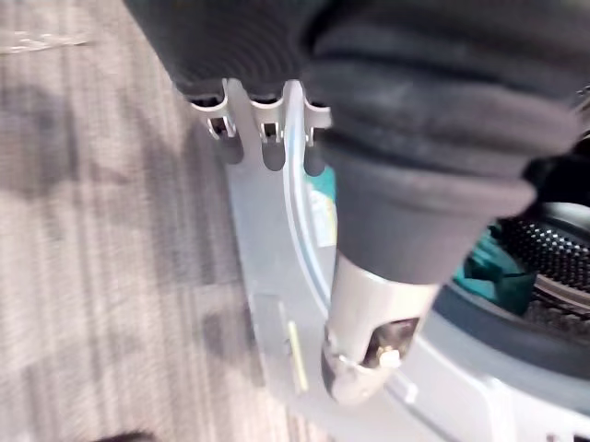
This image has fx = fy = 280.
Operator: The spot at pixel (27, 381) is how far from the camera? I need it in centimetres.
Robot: It's about 29 cm away.
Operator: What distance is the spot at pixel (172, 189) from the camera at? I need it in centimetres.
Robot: The depth is 41 cm.
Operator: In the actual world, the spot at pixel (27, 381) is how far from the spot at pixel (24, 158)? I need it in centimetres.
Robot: My estimate is 25 cm.
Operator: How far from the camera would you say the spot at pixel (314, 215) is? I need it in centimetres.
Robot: About 25 cm from the camera.
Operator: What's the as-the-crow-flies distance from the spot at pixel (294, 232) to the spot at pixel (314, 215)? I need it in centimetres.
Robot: Just about 3 cm.
